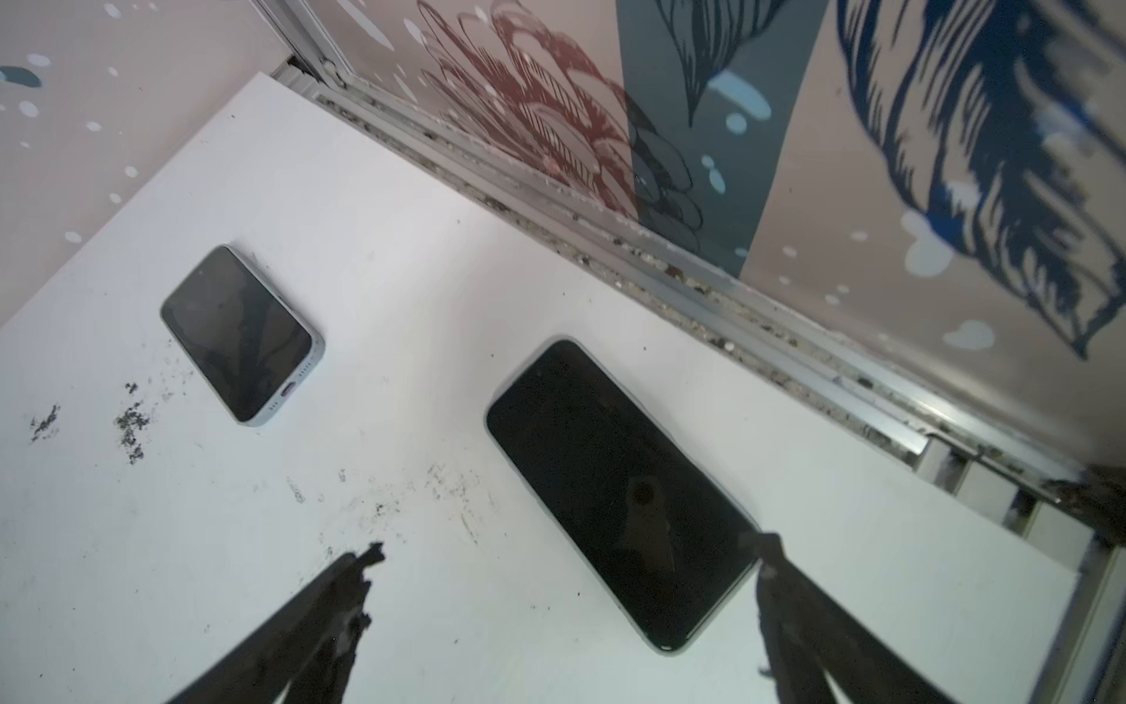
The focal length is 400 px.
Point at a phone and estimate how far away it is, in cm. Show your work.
Pixel: (651, 521)
Edge pixels: (571, 539), (671, 441)
Size in pixels = sqrt((671 - 571)^2 + (539 - 441)^2) = 140 px
True size: about 7.1 cm
Distance from the camera = focal length * true size / size in pixels = 400 * 7.1 / 140 = 20.3 cm
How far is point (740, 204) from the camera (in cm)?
22.3
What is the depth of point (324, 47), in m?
0.43
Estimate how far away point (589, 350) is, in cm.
24.6
